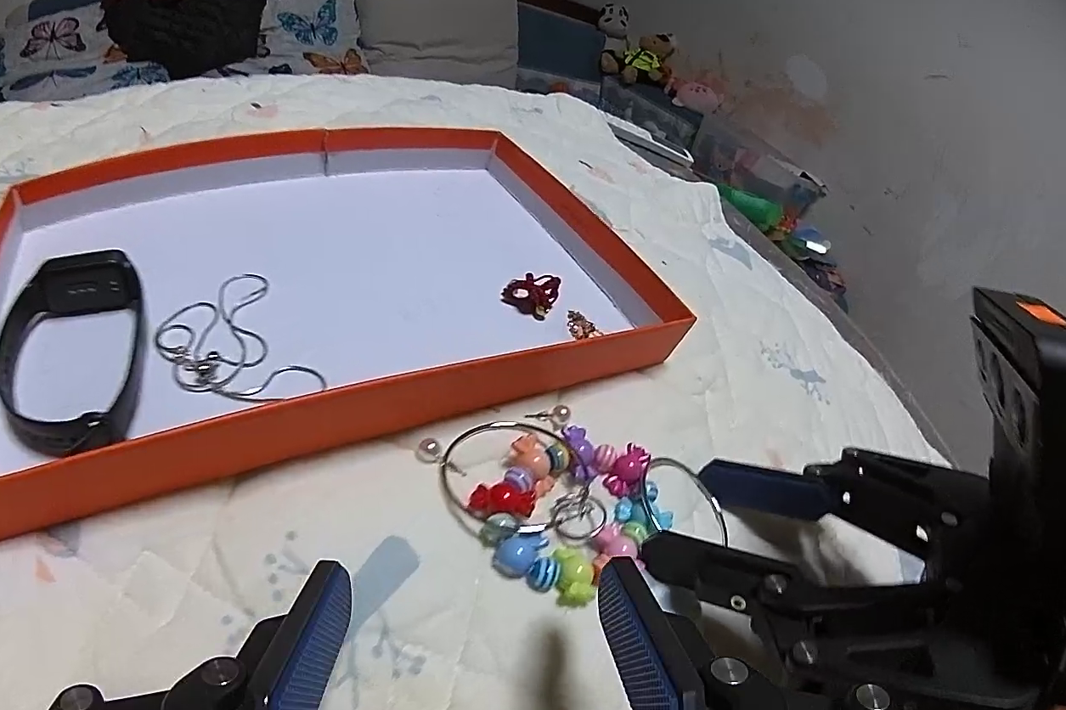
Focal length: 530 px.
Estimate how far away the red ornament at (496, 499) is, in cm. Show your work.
True size ≈ 2.4 cm
Edge pixels: (469, 499), (536, 499)
Size in the image = 536 - 469 = 67 px
Depth = focal length · true size / size in the image = 530 · 2.4 / 67 = 19.0 cm
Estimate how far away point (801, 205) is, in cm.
157.3
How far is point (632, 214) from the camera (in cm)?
40.4
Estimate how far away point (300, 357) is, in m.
0.21
